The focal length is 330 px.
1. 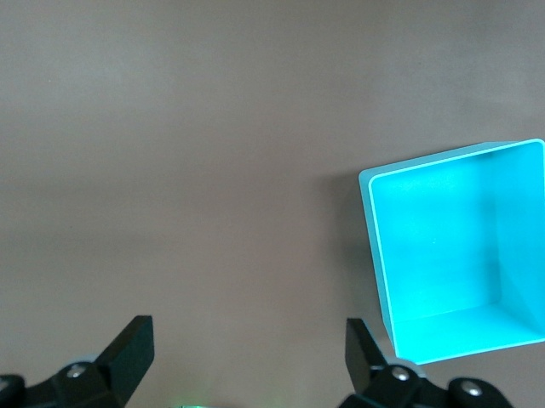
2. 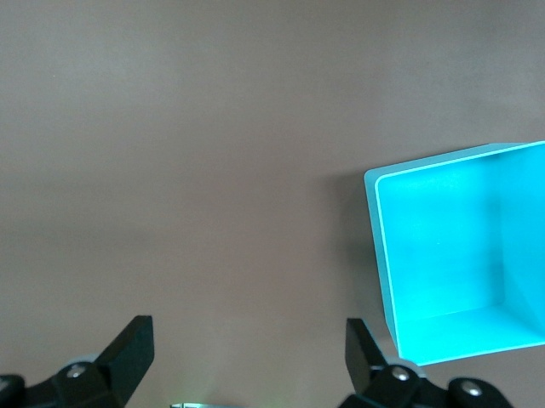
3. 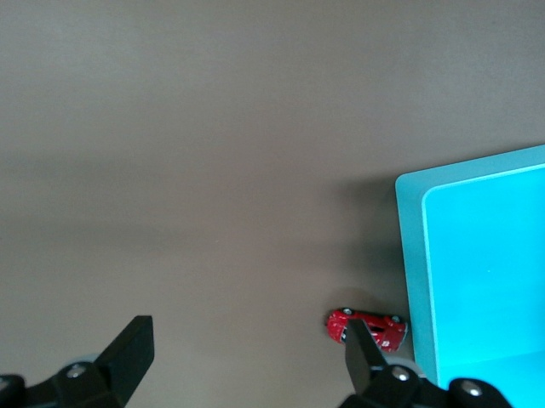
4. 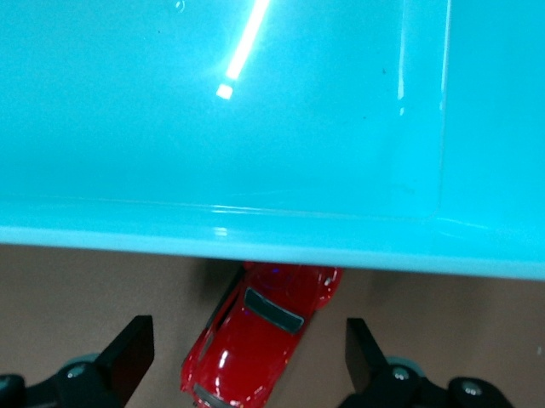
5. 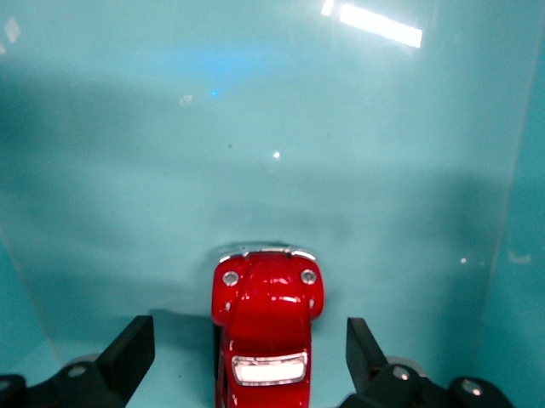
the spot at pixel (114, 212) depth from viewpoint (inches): 5.1
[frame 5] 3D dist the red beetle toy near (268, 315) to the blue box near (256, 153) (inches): 2.5
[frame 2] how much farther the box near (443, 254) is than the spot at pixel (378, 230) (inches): 3.6
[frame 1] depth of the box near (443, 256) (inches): 22.9
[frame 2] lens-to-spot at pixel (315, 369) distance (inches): 25.6
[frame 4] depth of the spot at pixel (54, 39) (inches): 7.4
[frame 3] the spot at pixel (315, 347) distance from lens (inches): 18.7
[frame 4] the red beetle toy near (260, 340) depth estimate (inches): 6.4
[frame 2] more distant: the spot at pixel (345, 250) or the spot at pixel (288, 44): spot at pixel (345, 250)
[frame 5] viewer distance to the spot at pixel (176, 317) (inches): 6.0
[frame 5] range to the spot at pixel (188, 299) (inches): 5.9
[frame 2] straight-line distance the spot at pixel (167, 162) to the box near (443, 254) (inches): 19.8
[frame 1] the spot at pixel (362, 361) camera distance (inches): 4.7
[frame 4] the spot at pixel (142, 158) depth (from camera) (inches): 7.3
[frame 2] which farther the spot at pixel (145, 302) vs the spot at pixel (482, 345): spot at pixel (145, 302)
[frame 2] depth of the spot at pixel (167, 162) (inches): 21.5
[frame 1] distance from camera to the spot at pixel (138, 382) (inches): 5.2
